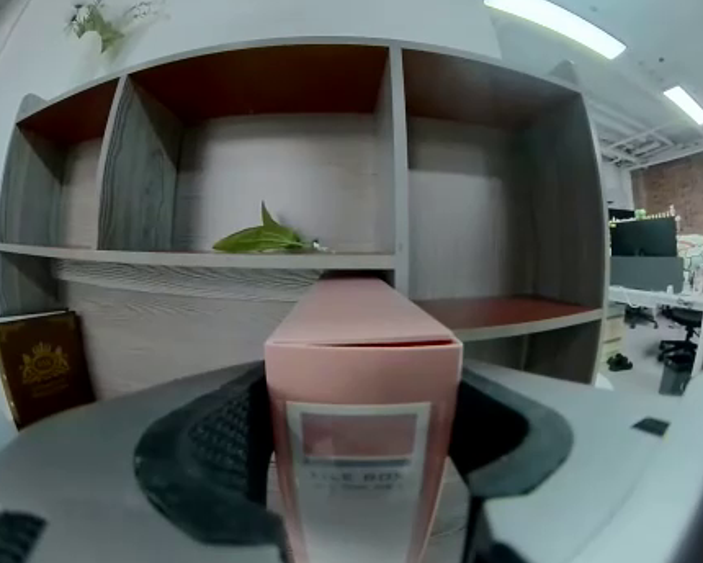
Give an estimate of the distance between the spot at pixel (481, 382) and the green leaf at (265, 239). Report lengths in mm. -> 223
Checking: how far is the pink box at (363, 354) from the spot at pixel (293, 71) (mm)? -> 292
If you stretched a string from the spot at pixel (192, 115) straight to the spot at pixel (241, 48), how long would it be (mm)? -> 174
